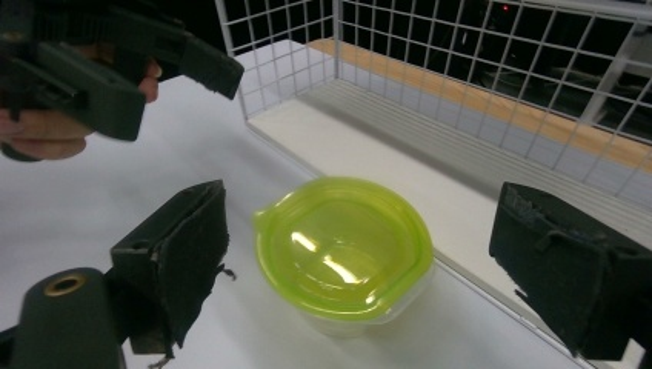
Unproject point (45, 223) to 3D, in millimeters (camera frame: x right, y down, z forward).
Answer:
(-258, 37, 306)

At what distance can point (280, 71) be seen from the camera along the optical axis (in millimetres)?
527

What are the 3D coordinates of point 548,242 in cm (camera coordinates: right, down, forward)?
(4.8, 1.3, 7.2)

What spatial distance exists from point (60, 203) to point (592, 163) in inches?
20.61

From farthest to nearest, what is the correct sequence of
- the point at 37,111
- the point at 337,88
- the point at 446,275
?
the point at 337,88
the point at 446,275
the point at 37,111

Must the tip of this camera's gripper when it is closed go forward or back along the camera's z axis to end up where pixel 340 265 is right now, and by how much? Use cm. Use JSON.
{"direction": "forward", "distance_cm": 8.7}

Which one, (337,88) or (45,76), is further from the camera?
(337,88)

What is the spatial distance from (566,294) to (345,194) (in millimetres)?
173

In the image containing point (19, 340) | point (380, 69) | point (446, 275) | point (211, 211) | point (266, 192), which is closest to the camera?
point (19, 340)

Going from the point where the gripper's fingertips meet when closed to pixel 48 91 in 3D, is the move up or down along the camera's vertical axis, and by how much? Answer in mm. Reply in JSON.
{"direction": "up", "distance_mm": 44}

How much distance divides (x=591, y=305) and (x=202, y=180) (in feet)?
1.090

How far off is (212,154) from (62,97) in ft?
0.803

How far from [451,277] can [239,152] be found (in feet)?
0.827

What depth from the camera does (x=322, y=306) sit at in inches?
6.76

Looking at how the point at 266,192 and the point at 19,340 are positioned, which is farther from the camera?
the point at 266,192

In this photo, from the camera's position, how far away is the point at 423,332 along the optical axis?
0.221 m

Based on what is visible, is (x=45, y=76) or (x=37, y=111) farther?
(x=37, y=111)

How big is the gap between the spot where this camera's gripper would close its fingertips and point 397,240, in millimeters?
106

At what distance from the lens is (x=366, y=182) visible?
0.239 metres

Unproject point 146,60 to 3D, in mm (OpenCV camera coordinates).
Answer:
(-109, -75, 203)

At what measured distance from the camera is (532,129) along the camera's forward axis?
1.357 ft

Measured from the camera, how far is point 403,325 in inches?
8.87

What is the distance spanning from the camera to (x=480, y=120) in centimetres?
37.7

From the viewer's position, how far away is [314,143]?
1.180 feet

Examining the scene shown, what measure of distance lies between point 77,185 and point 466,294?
38.4 cm

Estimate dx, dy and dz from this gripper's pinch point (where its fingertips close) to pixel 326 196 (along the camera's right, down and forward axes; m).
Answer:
(-0.008, 0.002, 0.124)

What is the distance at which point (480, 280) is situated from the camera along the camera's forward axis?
23.5 centimetres
